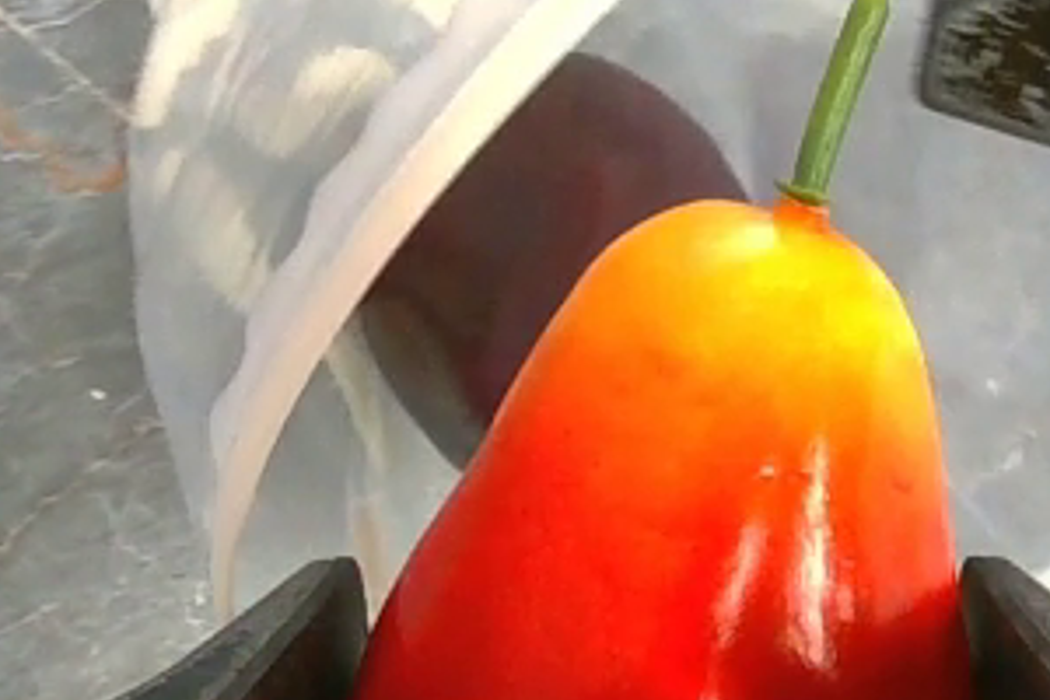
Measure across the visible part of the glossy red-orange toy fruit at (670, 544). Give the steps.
True size ≈ 4.7 cm
Endpoints: (421, 544), (950, 544)
Apparent size = 950 − 421 = 529 px
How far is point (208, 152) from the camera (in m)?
0.278
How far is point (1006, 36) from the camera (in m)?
0.130
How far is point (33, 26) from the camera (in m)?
0.274
